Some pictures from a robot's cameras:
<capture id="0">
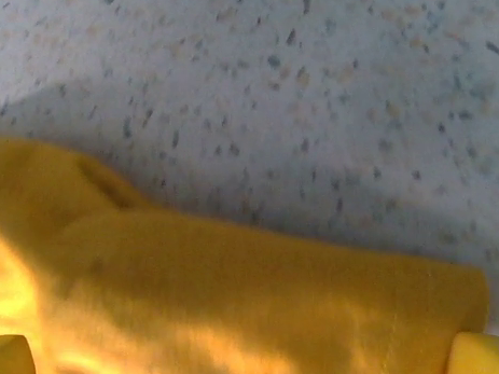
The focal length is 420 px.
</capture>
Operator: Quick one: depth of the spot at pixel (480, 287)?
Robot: The spot at pixel (480, 287) sits about 9.5 centimeters away.
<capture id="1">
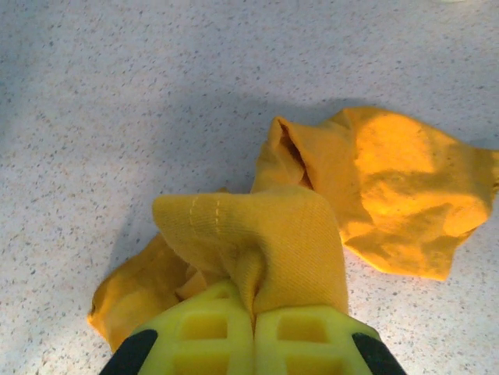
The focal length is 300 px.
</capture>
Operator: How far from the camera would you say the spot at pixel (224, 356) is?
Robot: It's roughly 5.7 centimeters from the lens.
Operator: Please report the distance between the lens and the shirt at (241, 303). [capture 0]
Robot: Roughly 9.9 centimeters from the viewpoint.
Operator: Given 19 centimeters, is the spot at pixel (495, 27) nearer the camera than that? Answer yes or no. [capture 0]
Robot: Yes
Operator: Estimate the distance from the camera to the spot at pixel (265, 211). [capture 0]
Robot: Approximately 11.5 centimeters.
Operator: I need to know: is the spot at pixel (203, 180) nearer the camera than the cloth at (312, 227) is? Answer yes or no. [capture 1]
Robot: No
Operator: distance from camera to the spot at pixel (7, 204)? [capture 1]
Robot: It's roughly 27.1 centimeters from the lens.
